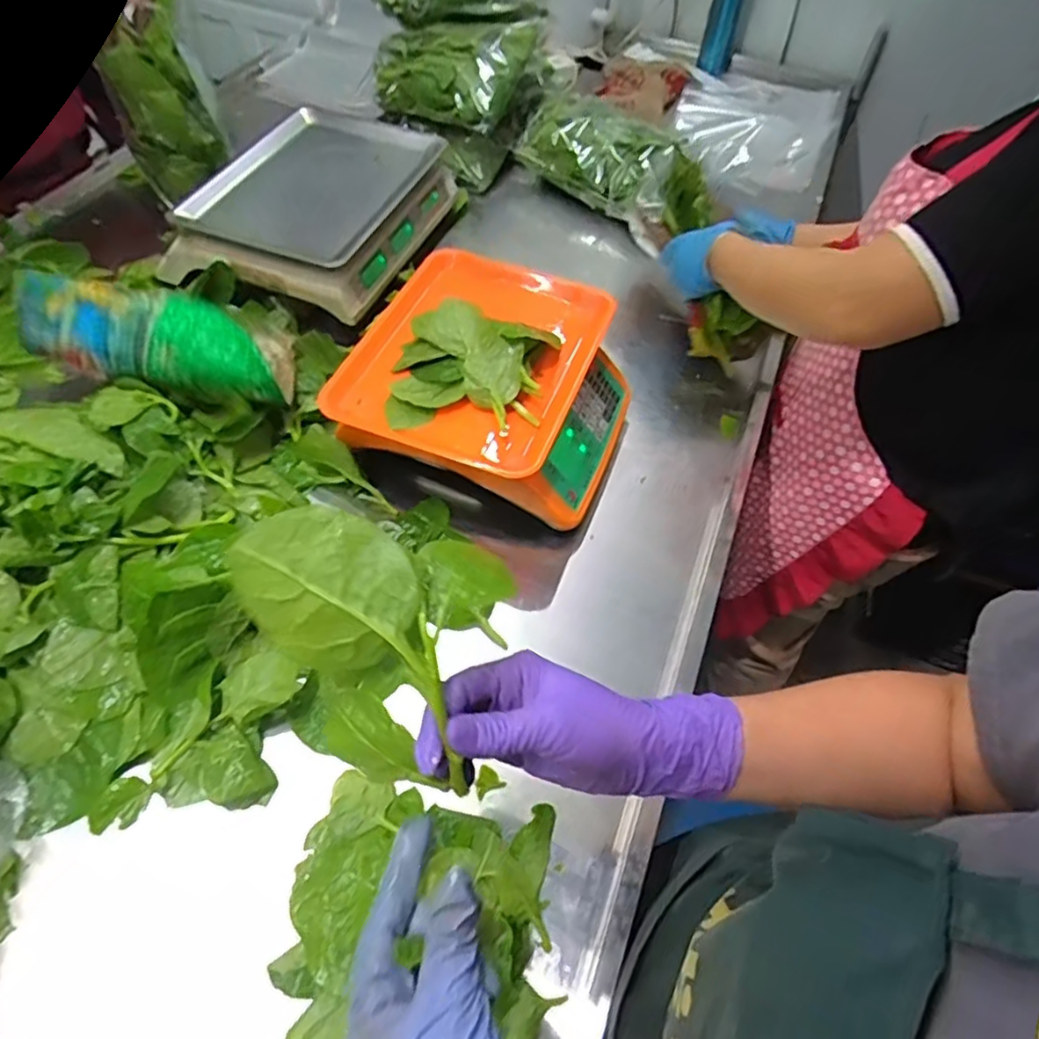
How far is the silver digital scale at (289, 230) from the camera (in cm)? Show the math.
Opposite edges: (159, 275), (445, 144)
Real span ≈ 43.0 cm
Span in the image = √((445 - 159)² + (275 - 144)²) = 315 px
Focal length ≈ 640 px
Distance = focal length × real span / span in the image = 640 × 43.0 / 315 = 87.4 cm
